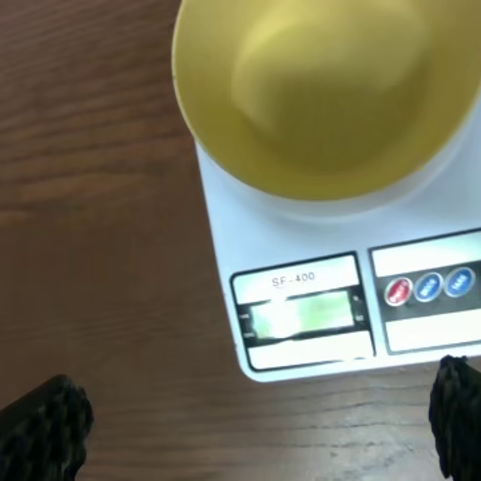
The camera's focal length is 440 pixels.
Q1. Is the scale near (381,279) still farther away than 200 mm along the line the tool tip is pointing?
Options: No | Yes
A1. No

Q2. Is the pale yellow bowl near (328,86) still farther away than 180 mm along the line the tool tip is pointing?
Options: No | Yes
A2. No

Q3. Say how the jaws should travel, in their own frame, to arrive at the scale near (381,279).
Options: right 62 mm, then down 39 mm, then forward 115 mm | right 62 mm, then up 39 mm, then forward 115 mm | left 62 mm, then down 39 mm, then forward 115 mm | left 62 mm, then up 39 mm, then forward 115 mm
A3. right 62 mm, then down 39 mm, then forward 115 mm

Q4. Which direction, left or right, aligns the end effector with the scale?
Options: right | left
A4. right

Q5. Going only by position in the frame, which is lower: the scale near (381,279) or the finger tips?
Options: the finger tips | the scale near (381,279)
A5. the finger tips

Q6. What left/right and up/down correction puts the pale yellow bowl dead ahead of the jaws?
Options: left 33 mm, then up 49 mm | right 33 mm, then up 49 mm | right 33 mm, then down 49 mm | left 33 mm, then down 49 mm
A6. right 33 mm, then up 49 mm

